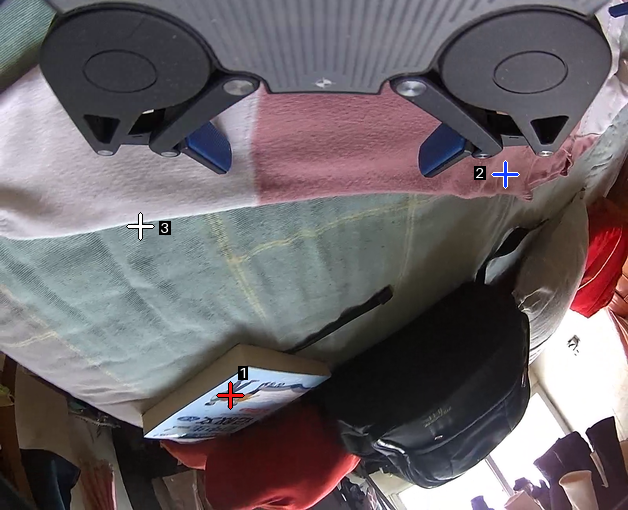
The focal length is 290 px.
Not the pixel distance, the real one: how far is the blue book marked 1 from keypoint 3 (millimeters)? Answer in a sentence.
Measured in 3D, the distance from the blue book marked 1 to keypoint 3 is 252 mm.
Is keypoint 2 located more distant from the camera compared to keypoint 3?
yep
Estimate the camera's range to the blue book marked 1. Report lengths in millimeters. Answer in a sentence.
From the lens, the blue book marked 1 is about 307 mm away.
